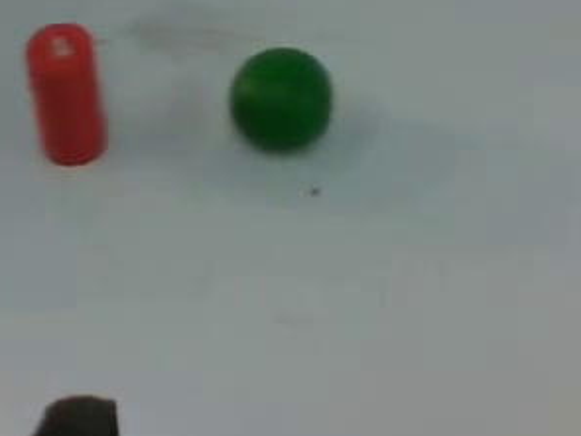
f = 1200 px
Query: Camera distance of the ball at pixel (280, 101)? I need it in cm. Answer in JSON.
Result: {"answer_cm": 49.7}
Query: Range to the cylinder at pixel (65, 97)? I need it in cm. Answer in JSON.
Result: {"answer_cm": 47.8}
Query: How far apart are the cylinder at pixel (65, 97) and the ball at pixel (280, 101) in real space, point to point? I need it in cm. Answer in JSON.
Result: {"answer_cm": 8.9}
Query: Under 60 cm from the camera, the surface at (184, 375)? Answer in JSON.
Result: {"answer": true}
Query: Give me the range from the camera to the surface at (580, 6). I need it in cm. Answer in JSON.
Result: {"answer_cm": 58.3}
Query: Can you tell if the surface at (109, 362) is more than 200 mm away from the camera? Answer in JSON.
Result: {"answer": true}
